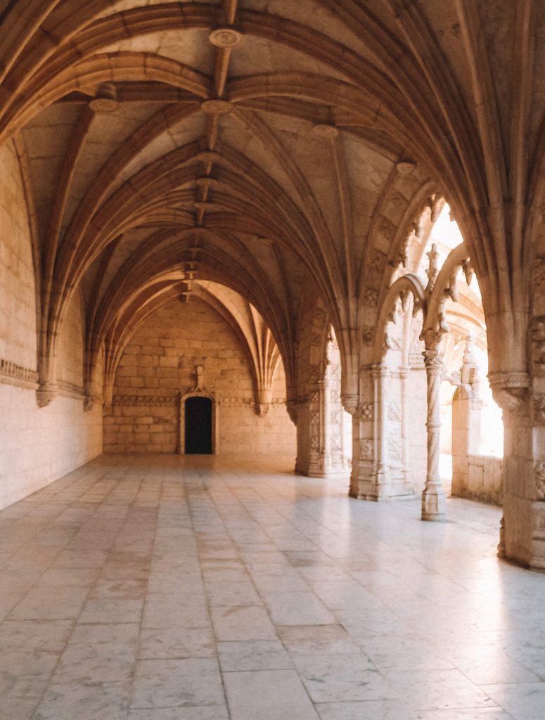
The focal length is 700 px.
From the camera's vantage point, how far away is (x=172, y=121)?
30.1 ft

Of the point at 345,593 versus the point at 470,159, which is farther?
the point at 470,159

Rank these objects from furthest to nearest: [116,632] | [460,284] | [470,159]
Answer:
[460,284], [470,159], [116,632]

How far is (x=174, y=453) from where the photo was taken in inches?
867

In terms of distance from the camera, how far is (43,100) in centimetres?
689

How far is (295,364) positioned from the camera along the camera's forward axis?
15.9 m

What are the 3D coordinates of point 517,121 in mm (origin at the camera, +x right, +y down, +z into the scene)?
(1976, -1917, 5664)

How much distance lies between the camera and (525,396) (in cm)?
573

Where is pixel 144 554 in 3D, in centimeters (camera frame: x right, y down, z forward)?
(-107, 162, 587)

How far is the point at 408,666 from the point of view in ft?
10.9

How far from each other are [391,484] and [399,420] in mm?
948

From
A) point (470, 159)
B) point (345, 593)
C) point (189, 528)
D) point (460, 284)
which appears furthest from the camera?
point (460, 284)

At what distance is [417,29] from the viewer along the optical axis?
5.88m

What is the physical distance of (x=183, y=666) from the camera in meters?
3.27

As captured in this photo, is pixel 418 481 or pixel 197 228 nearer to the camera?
pixel 418 481

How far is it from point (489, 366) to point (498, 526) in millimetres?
2632

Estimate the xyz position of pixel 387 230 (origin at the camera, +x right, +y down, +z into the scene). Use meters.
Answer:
(1.59, -1.79, 9.78)

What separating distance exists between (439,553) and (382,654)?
2835 millimetres

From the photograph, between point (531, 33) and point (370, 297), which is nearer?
point (531, 33)

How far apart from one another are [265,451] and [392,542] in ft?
52.7

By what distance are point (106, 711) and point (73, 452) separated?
12197 mm

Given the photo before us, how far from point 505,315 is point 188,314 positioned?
1767 centimetres

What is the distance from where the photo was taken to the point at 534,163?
225 inches
